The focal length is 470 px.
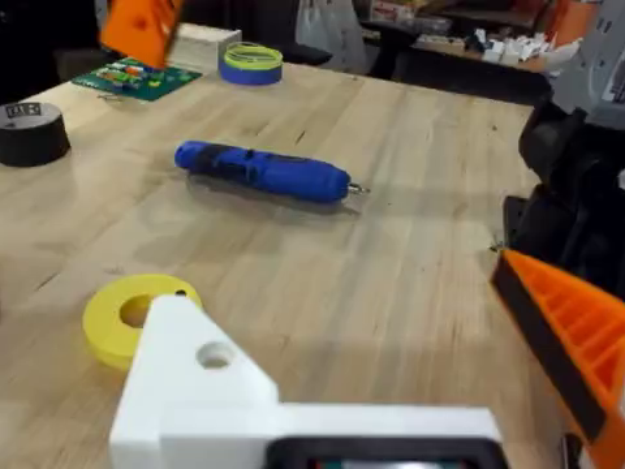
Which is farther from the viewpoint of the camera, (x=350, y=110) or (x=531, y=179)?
(x=350, y=110)

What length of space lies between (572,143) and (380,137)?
0.346m

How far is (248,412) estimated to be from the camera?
0.336 feet

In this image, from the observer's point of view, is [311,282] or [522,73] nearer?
[311,282]

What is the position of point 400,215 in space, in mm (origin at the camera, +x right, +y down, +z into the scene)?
(98, -21, 544)

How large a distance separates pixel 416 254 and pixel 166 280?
0.247 metres

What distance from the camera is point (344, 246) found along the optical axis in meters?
0.484

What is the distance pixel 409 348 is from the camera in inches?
15.13

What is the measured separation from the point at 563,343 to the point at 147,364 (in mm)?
135

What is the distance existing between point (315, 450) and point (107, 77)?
0.855 metres

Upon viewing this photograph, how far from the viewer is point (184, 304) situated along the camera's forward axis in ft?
0.487

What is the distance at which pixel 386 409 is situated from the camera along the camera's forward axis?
105mm

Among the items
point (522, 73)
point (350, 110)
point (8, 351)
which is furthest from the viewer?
point (522, 73)

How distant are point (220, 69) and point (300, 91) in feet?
0.541

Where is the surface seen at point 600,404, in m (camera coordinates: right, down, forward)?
(0.084, 0.050, 0.146)

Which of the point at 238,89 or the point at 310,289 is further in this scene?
the point at 238,89

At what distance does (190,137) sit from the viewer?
0.654 m

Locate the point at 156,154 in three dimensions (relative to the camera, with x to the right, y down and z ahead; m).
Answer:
(-0.203, -0.104, 0.604)

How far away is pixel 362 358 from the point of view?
14.54 inches

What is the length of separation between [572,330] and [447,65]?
1.722 meters

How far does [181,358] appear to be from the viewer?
0.129 meters

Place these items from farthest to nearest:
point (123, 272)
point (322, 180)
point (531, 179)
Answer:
point (531, 179) → point (322, 180) → point (123, 272)

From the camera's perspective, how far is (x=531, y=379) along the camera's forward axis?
1.231ft
